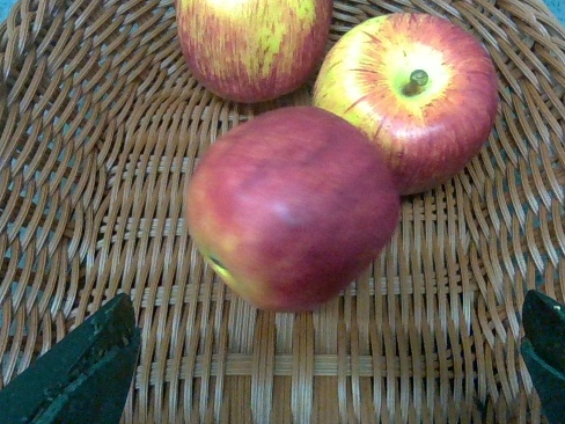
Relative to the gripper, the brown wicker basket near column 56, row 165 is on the left.
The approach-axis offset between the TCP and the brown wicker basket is 10 centimetres.
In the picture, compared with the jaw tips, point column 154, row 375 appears lower.
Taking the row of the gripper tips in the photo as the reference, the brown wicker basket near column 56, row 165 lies above it.
